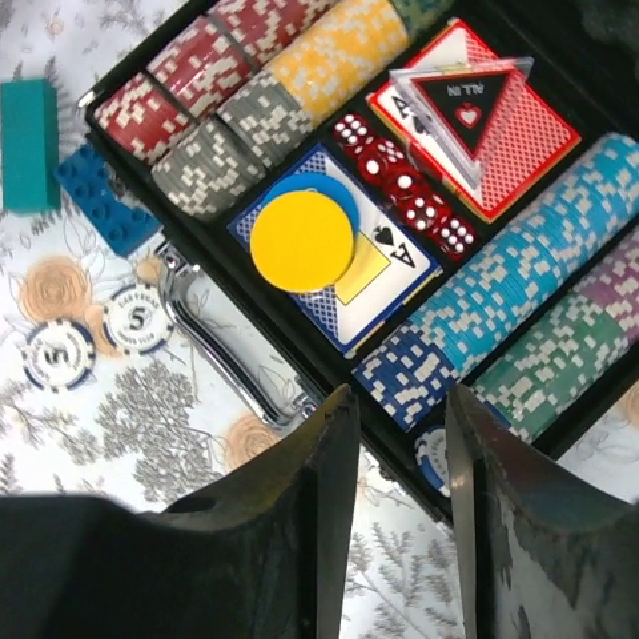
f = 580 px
- the yellow disc near (302,242) aperture needed: 5 cm
- depth reading for the blue-white chip near (60,353): 31 cm
- required jaw opening for the teal brick near (28,109): 3 cm
- gripper opening for the blue-white chip near (60,353): 4 cm
- the teal brick near (28,109) longest visible dimension: 8 cm
